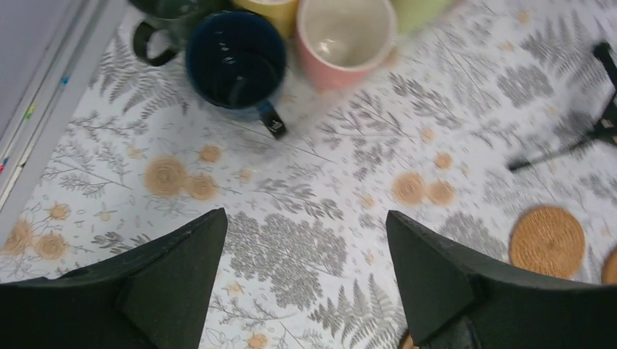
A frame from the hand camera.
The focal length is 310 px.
Input: From the wrist camera's view, if the gripper slides right, is it moving toward or away from the navy mug located at <236, 62>?
Output: Away from.
Input: Explaining to a person looking back at the camera: is the pink mug located at <345, 36> on their right or left relative to the navy mug located at <236, 62>?
Output: Left.
